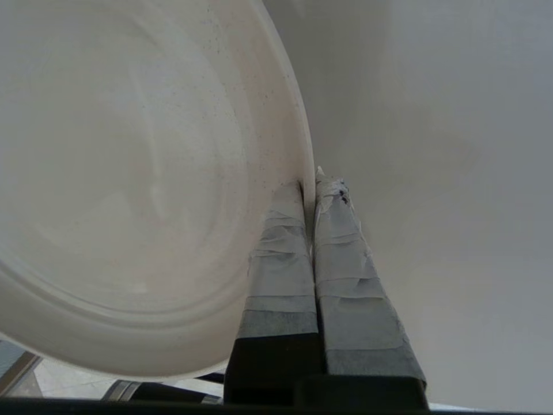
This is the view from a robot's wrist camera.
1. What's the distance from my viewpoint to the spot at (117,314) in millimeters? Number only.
209
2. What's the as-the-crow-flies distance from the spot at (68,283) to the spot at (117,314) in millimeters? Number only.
32
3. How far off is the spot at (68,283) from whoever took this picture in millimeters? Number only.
206
